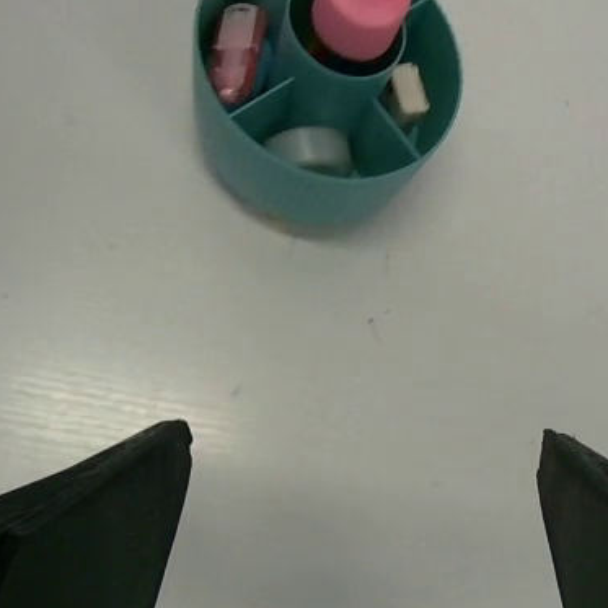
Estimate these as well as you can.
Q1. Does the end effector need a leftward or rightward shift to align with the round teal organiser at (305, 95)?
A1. left

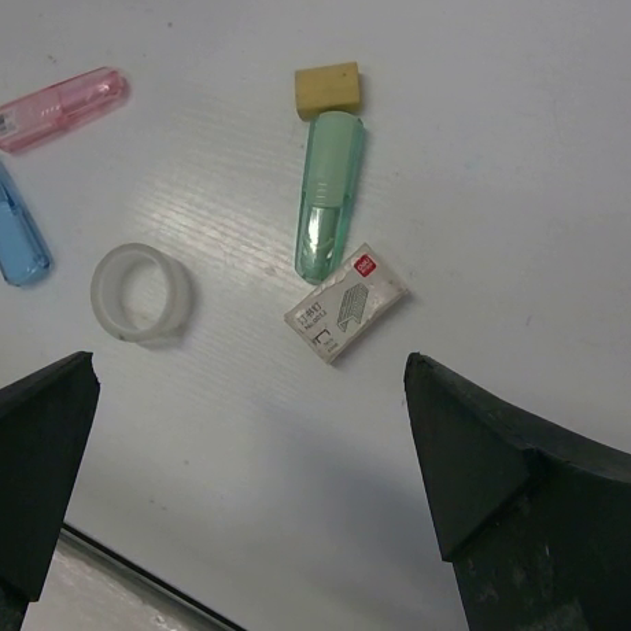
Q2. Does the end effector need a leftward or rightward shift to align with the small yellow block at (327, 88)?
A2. right

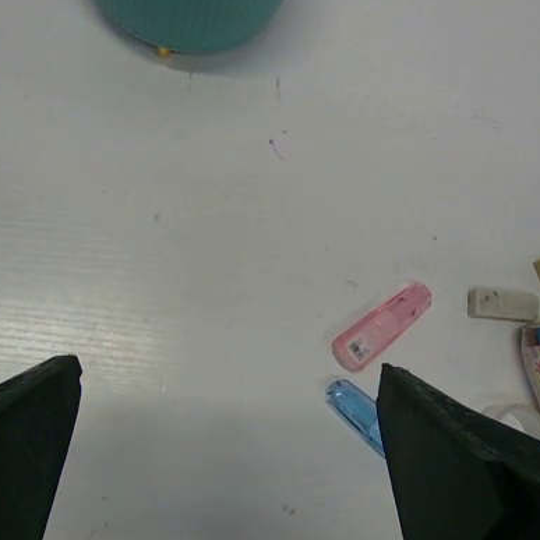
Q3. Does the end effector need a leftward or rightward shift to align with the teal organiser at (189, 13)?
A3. left

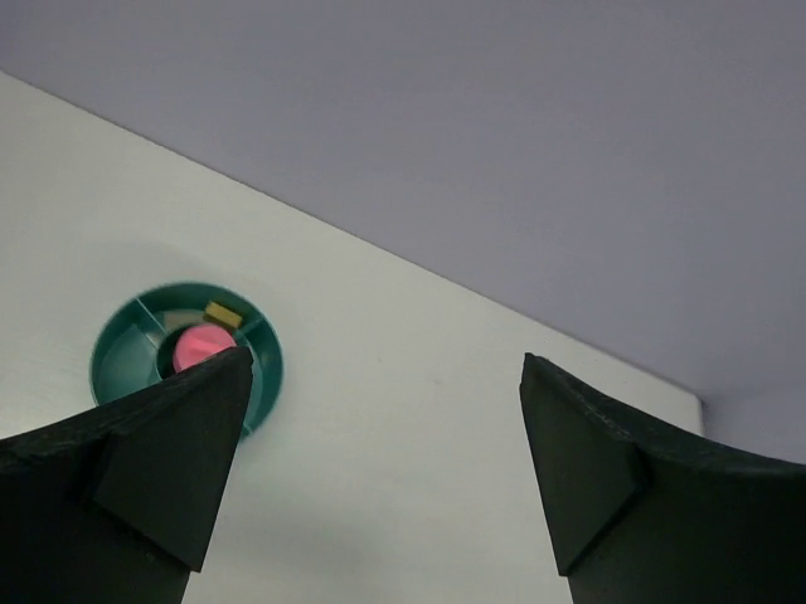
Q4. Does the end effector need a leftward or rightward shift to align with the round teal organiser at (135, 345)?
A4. left

